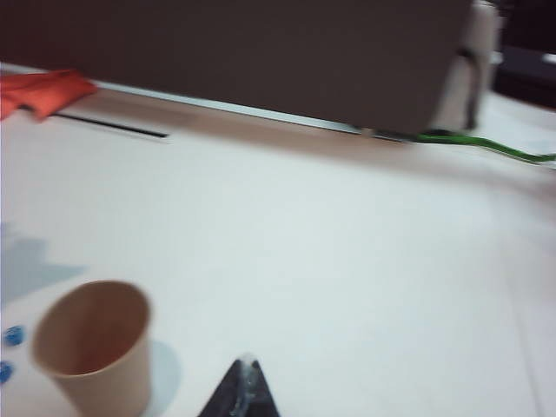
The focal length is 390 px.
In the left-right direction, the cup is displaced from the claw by 14.4 centimeters to the left.
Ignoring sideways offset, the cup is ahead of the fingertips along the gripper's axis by 14.4 centimeters.
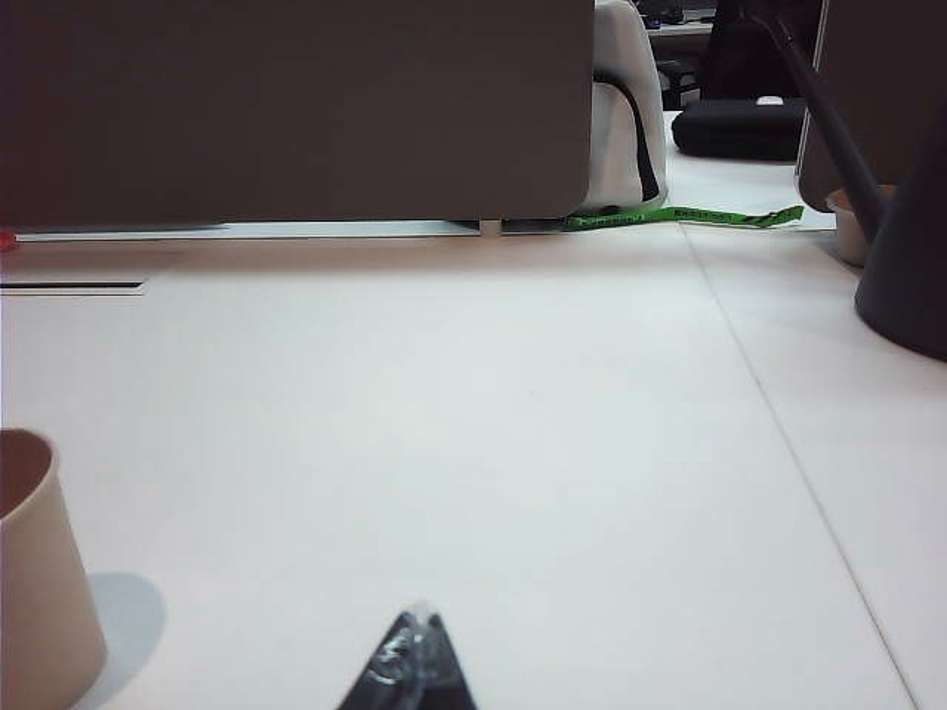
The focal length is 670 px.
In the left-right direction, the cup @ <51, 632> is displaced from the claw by 14.7 centimeters to the left.
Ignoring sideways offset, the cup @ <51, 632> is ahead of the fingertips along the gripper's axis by 8.8 centimeters.
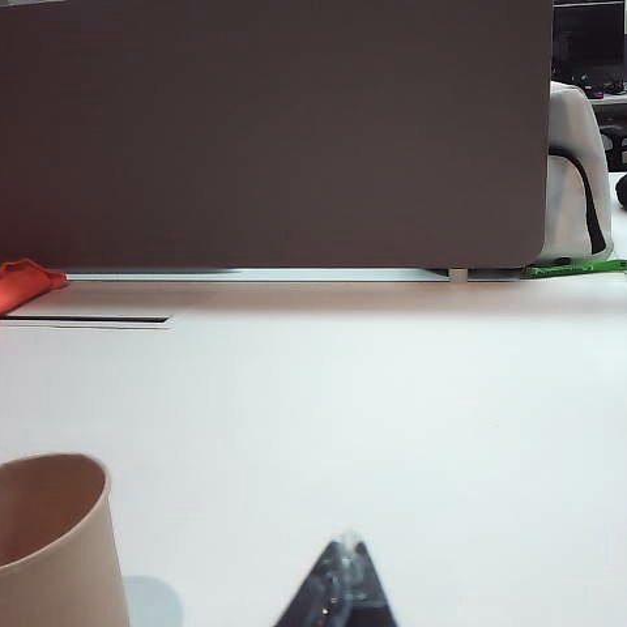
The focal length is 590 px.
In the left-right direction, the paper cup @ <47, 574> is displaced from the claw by 12.8 centimeters to the left.
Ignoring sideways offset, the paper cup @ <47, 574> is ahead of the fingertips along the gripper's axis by 7.7 centimeters.
